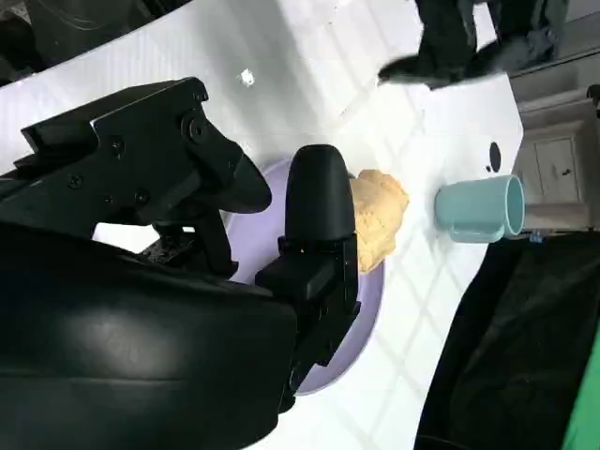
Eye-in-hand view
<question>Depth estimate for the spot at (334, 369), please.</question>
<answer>Approximately 31.8 cm.</answer>
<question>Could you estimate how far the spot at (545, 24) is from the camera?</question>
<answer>Approximately 21.6 cm.</answer>
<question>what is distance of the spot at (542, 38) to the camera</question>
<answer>Approximately 21.9 cm.</answer>
